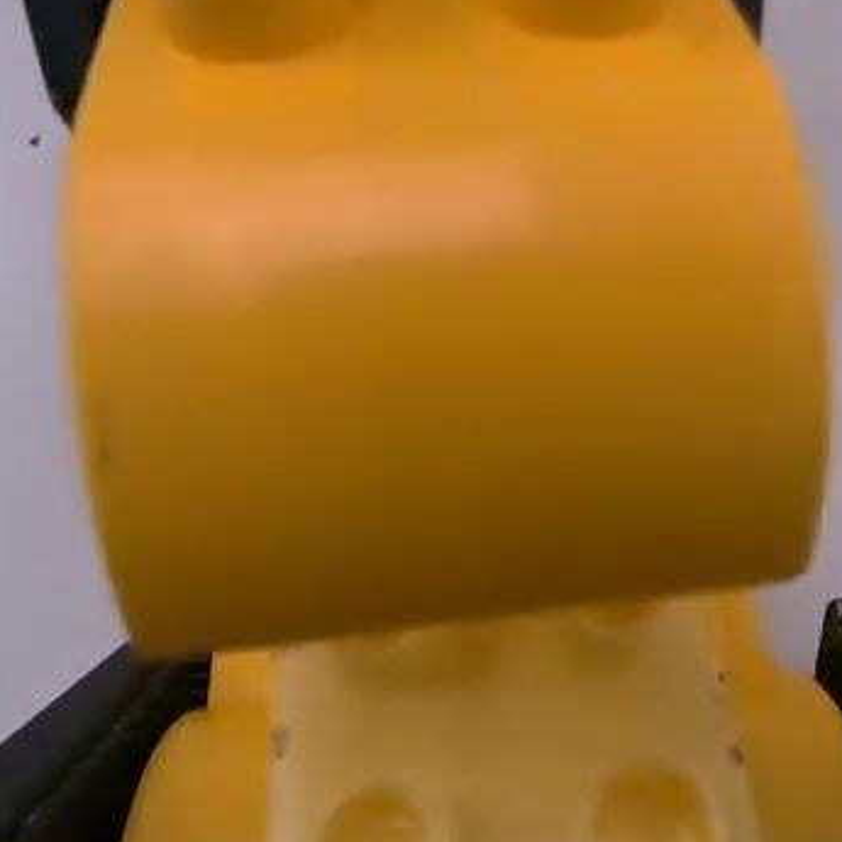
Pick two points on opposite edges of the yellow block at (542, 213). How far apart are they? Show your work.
Real size ≈ 3.3 cm
Opposite edges: (69, 271), (803, 182)
Apparent size = √((803 - 69)² + (271 - 182)²) = 739 px
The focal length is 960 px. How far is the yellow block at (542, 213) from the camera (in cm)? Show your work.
Depth = focal length · real size / apparent size = 960 · 3.3 / 739 = 4.3 cm
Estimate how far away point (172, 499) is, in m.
0.041
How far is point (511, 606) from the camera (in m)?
0.049
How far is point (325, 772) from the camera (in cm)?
6.1
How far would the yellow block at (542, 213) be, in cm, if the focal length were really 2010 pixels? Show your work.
Depth = focal length · real size / apparent size = 2010 · 3.3 / 739 = 9.0 cm
